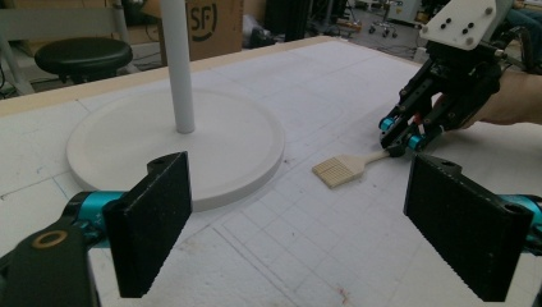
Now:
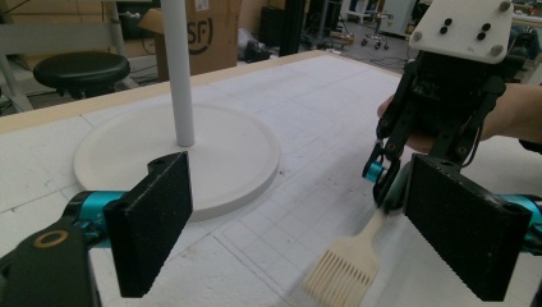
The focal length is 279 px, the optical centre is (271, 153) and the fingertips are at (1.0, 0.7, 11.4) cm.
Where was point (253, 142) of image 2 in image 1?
[257, 129]
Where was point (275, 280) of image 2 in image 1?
[278, 276]
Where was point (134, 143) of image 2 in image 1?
[131, 130]
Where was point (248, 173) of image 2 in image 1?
[251, 161]
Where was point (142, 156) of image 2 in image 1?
[139, 143]
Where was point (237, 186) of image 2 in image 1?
[238, 175]
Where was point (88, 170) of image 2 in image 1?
[82, 157]
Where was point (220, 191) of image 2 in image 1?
[221, 180]
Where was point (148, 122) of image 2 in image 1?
[147, 107]
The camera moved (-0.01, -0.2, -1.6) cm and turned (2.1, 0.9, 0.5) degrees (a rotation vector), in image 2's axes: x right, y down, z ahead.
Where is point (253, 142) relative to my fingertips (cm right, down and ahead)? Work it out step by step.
In image 1: (257, 129)
Lens distortion: small
Without the rotation = (257, 129) rotated by (-2.1, -0.9, -0.5) degrees = (252, 139)
Parallax in y = 139 - 142 = -3 px, too small to triangulate
Depth by eye ≈ 32.0 cm
Right of the camera = (x - centre x) × depth / focal length = (253 - 271) × 32.0 / 279 = -2.1 cm
Down from the camera = (y - centre y) × depth / focal length = (142 - 153) × 32.0 / 279 = -1.3 cm
From the fingertips = (right, down, depth) - fingertips = (-2.1, -1.3, 32.0) - (1.0, 0.7, 11.4) = (-3.1, -2.0, 20.6) cm
Between the fingers? no
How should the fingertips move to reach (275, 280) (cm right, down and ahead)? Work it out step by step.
In image 1: (278, 276)
Lens distortion: small
Without the rotation = (278, 276) rotated by (-2.1, -0.9, -0.5) degrees = (275, 288)
Parallax in y = 288 - 280 = 8 px, too small to triangulate
Depth by eye ≈ 19.4 cm
Right of the camera = (x - centre x) × depth / focal length = (275 - 271) × 19.4 / 279 = 0.3 cm
Down from the camera = (y - centre y) × depth / focal length = (280 - 153) × 19.4 / 279 = 8.8 cm
From the fingertips = (right, down, depth) - fingertips = (0.3, 8.8, 19.4) - (1.0, 0.7, 11.4) = (-0.7, 8.1, 8.0) cm
Between the fingers? no
